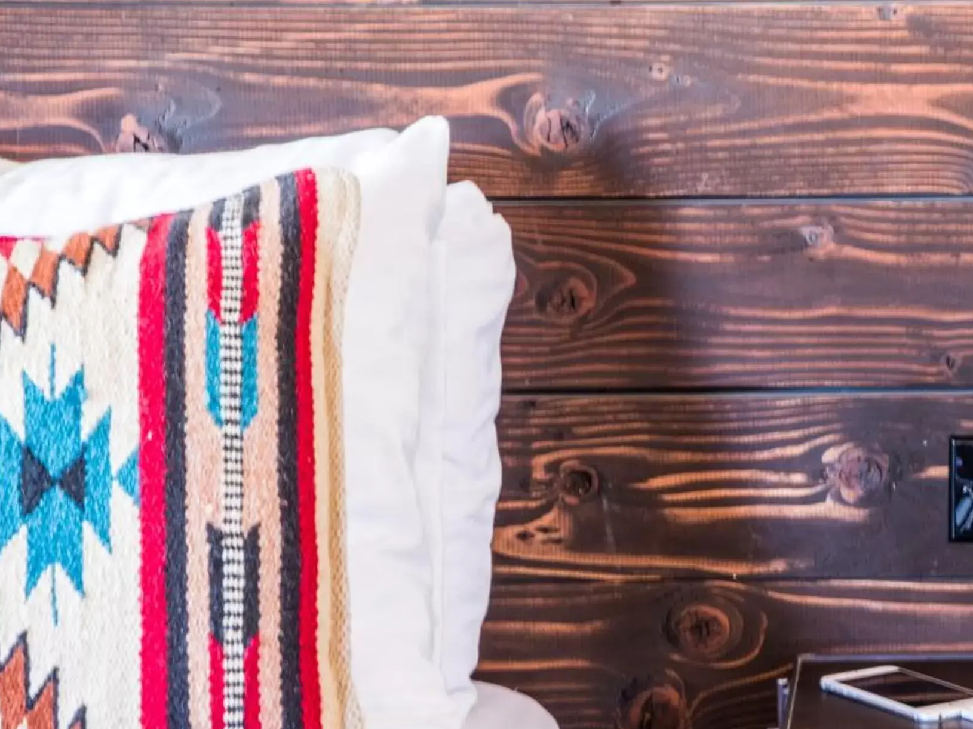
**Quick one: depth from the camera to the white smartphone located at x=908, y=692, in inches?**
58.6in.

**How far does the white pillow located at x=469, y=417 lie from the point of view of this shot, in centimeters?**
142.9cm.

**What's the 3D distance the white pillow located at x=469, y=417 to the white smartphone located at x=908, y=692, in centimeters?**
32.7cm.

